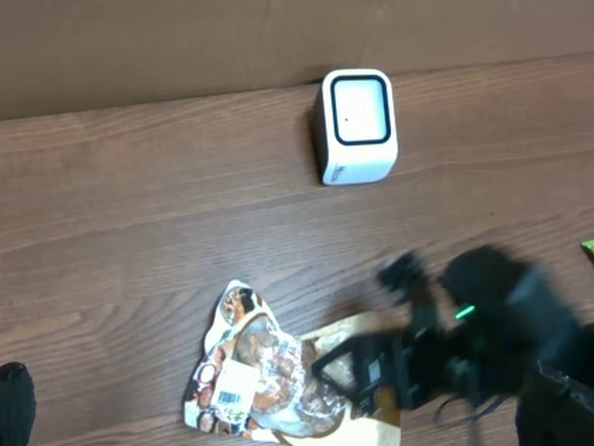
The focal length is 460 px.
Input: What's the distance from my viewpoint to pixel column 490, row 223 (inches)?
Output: Its depth is about 24.9 in.
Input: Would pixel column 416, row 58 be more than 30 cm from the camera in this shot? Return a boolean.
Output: True
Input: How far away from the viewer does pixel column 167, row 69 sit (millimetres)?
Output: Around 558 mm.
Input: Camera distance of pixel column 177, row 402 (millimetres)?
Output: Roughly 474 mm.
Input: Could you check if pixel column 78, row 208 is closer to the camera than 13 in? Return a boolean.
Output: False
